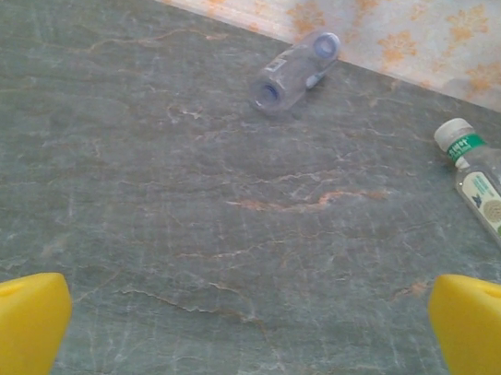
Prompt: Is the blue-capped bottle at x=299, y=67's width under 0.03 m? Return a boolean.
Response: false

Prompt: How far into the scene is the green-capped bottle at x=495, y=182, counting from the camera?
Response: around 0.368 m

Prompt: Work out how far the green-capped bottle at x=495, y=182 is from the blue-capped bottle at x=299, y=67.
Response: around 0.238 m

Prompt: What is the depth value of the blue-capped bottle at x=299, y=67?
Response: around 0.415 m

